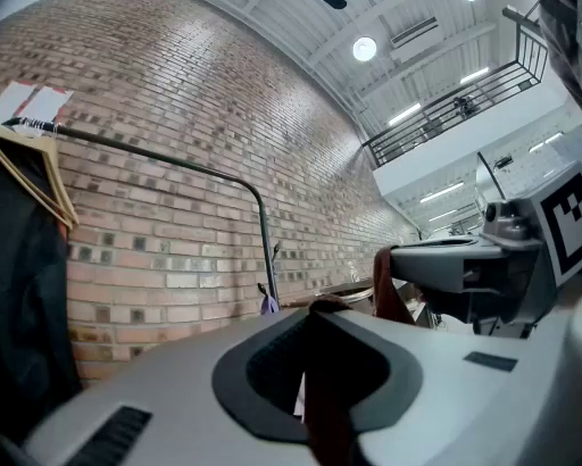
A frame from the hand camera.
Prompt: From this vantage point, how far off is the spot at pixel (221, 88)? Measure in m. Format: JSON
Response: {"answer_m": 1.046}

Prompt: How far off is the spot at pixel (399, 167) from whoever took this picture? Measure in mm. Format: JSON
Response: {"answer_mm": 3043}

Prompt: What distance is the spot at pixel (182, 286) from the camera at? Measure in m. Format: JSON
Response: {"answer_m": 0.587}

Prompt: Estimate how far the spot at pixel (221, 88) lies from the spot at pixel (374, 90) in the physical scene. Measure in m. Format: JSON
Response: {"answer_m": 5.052}

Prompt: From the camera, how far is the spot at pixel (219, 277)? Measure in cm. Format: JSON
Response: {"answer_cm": 69.8}

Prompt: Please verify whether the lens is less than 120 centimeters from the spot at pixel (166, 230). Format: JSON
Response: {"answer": true}

